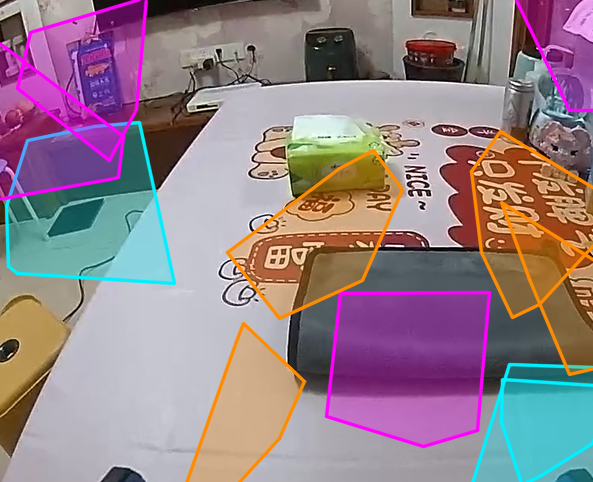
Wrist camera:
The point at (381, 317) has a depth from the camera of forty-five centimetres.
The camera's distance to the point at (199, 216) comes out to sixty-eight centimetres.
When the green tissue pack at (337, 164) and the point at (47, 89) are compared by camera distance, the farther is the point at (47, 89).
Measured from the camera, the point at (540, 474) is thirty-one centimetres away.
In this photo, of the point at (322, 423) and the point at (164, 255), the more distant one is the point at (164, 255).
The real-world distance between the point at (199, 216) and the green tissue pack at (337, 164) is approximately twenty-one centimetres.
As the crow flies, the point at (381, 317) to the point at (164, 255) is thirty-one centimetres.
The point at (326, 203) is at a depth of sixty-seven centimetres.
